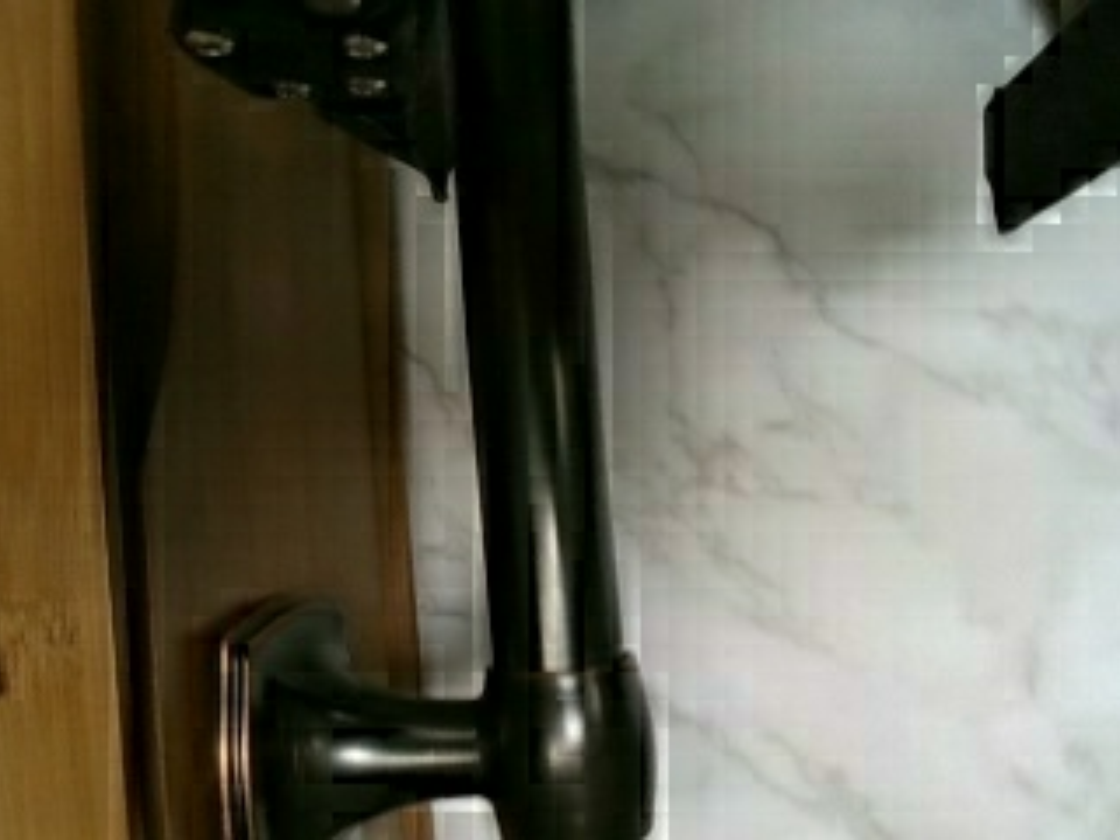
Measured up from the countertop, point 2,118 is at 130 millimetres.
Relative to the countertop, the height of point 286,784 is 99 millimetres.
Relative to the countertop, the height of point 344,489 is 41 millimetres.
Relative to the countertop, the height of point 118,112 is 121 millimetres.
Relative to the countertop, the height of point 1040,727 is 0 millimetres.
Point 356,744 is 93 millimetres above the countertop.
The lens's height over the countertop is 250 millimetres.
